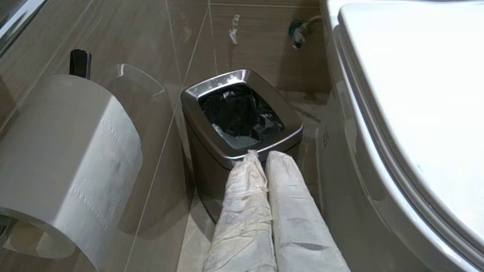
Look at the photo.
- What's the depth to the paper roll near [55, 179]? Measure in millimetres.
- 194 mm
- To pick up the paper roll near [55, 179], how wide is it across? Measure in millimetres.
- 86 mm
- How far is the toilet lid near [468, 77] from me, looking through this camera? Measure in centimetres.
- 46.3 cm
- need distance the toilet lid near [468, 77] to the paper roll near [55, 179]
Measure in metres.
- 0.506 m
